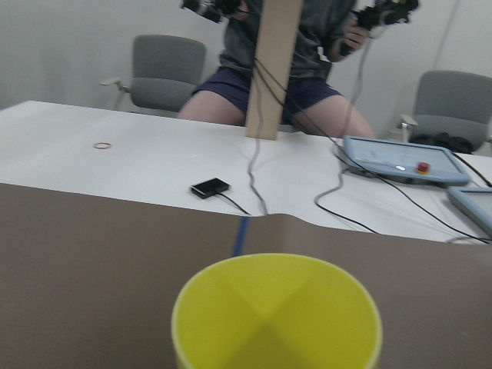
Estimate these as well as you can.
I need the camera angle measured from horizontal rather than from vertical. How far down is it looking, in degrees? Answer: around 29 deg
